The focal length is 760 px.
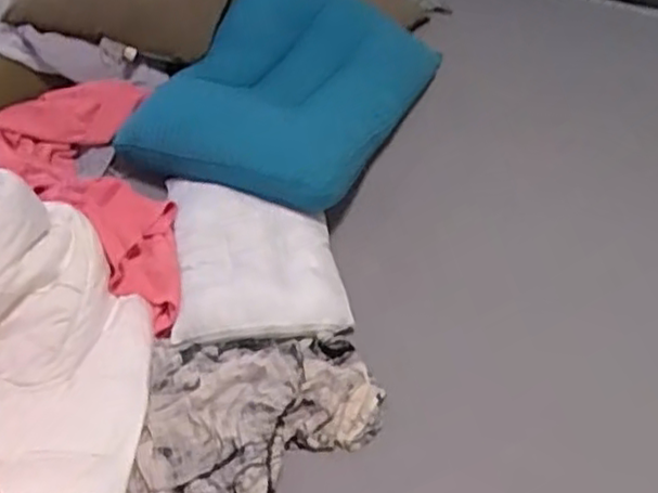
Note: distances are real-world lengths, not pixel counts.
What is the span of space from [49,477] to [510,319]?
66.9 centimetres

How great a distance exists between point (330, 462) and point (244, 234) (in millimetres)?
357

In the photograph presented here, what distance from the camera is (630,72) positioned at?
1.638 metres

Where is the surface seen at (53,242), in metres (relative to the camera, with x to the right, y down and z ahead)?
(-0.393, -0.006, 1.071)

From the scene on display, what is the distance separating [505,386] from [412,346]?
137 mm

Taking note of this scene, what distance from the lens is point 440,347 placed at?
1.100 m

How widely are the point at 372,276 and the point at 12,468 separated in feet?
1.878

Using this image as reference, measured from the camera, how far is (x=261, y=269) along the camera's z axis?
3.682 ft

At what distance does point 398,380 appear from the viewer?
41.97 inches

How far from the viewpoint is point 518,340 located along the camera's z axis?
1136 mm

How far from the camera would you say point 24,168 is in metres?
1.241

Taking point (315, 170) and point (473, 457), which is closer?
point (473, 457)

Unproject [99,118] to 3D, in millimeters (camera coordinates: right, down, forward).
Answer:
(-406, -226, 1320)

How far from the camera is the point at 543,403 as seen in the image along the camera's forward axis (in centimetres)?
107.0

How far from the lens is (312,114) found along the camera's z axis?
1.355 m

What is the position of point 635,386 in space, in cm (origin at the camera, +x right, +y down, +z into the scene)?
(43.0, 19.5, 111.4)

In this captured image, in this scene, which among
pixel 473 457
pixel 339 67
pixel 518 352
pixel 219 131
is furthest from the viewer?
pixel 339 67

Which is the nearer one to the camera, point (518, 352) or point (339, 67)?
point (518, 352)

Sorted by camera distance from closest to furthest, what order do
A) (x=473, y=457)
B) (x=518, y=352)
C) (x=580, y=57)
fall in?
(x=473, y=457), (x=518, y=352), (x=580, y=57)

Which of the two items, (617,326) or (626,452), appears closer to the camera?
(626,452)

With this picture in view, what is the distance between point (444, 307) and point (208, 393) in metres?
0.368

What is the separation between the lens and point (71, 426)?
3.179 feet

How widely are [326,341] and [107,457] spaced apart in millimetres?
337
